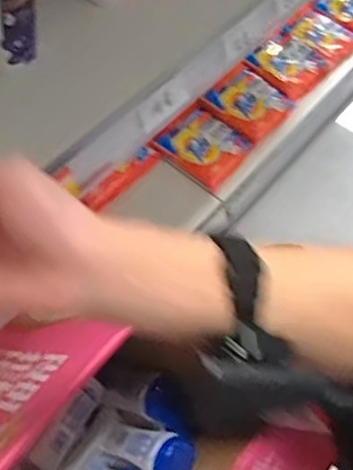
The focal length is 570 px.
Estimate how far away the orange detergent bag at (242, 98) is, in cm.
123.8
